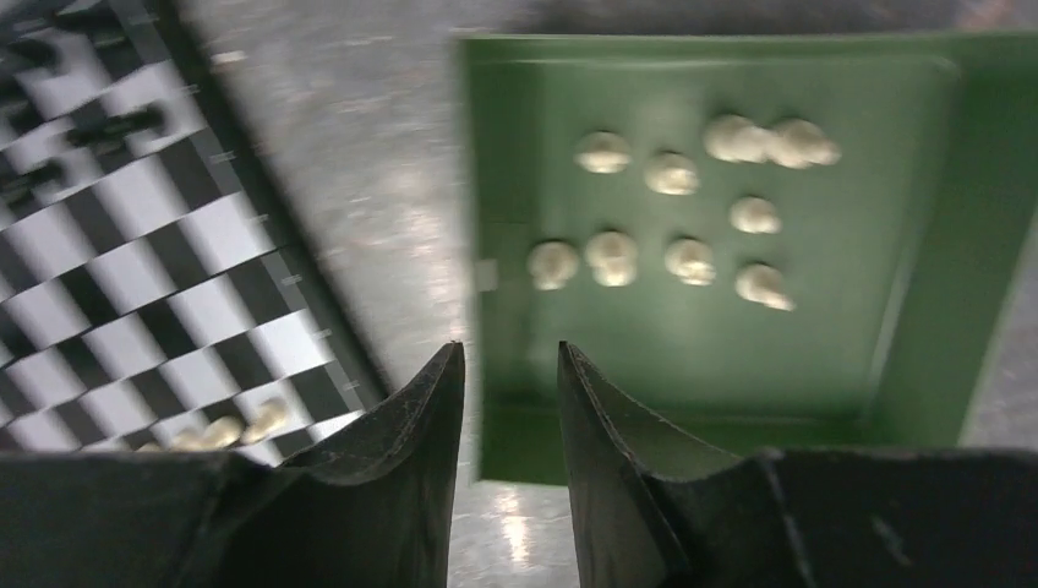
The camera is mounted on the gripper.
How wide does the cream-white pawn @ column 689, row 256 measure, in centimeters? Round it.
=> The cream-white pawn @ column 689, row 256 is approximately 2cm in width.
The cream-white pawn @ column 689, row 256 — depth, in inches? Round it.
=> From the lens, the cream-white pawn @ column 689, row 256 is about 10in away.
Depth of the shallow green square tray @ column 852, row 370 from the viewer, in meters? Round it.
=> From where the picture was taken, the shallow green square tray @ column 852, row 370 is about 0.26m away.
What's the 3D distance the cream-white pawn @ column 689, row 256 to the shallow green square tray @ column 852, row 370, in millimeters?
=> The segment joining the cream-white pawn @ column 689, row 256 and the shallow green square tray @ column 852, row 370 has a length of 103mm.
